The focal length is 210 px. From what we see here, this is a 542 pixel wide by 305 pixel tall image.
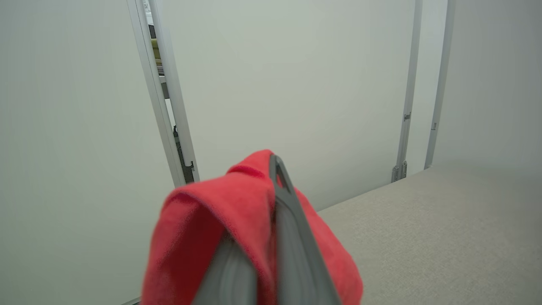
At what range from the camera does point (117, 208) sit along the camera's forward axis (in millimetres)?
573

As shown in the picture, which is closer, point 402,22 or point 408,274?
point 408,274

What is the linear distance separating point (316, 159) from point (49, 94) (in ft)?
2.723

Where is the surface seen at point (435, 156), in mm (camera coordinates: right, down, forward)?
(819, 32, 996)

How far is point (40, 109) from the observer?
17.26 inches

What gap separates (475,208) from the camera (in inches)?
20.03

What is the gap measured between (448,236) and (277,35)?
0.682 metres

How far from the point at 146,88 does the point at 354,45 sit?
726 millimetres

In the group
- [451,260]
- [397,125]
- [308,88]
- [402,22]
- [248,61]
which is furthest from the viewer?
[397,125]

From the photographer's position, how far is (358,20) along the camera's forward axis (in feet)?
2.452

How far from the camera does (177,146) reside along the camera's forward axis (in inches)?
24.23

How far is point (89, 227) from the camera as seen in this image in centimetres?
55.2

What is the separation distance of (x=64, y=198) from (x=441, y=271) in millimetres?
860

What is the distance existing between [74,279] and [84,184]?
30.6cm

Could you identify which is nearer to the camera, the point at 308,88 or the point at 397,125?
the point at 308,88

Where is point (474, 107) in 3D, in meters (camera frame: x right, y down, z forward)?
(0.821, -0.170, 0.788)

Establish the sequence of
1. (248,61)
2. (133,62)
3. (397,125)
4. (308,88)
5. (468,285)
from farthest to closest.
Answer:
(397,125) > (308,88) > (248,61) > (133,62) > (468,285)

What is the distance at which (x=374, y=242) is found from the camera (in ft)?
1.468

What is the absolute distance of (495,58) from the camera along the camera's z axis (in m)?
0.683

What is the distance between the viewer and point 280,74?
0.678 meters

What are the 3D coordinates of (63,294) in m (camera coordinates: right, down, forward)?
(-0.606, 0.425, 0.563)

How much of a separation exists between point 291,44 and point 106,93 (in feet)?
1.759

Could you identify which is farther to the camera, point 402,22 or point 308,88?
point 402,22
